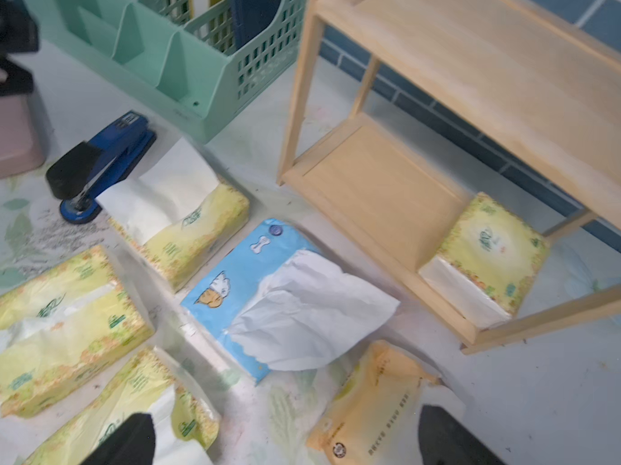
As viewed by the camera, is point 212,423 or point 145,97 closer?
point 212,423

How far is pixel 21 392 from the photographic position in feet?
0.730

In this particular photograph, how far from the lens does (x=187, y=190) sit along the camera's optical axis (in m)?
0.327

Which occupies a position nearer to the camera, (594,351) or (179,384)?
(179,384)

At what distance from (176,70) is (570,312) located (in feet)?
1.653

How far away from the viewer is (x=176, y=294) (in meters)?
0.329

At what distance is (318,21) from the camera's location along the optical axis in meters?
0.255

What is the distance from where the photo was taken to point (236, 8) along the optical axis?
0.422 m

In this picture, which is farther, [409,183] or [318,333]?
[409,183]

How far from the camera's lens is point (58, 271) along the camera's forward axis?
268 mm

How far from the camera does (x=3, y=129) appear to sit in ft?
1.120

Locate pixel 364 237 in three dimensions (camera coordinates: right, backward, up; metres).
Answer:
(0.065, -0.386, -0.007)

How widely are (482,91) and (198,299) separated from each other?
27.8 cm

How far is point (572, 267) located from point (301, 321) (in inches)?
17.50

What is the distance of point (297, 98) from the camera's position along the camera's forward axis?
0.318 meters

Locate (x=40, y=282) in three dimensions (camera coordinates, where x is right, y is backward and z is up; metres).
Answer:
(-0.256, -0.260, -0.044)

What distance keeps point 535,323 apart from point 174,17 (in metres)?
0.591
